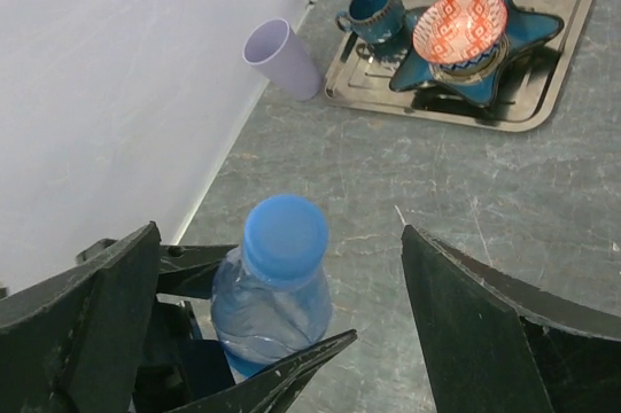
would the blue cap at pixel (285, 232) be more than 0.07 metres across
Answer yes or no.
no
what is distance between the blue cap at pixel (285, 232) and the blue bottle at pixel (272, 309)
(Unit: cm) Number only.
5.6
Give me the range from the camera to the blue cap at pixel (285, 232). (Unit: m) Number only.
0.168
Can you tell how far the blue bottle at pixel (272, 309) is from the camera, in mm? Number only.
206
